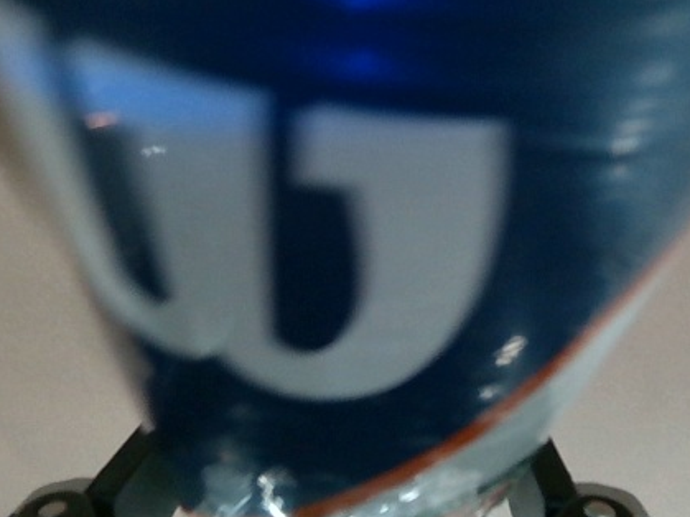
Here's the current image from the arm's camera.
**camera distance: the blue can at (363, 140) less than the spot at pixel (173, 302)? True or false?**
True

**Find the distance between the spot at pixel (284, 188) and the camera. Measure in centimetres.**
11.7 centimetres

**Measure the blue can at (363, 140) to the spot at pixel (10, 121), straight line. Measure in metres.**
0.065 metres

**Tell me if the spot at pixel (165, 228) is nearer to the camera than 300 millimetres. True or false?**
True

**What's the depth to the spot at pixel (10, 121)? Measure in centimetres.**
11.8 centimetres

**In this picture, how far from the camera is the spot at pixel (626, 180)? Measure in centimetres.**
13.2 centimetres

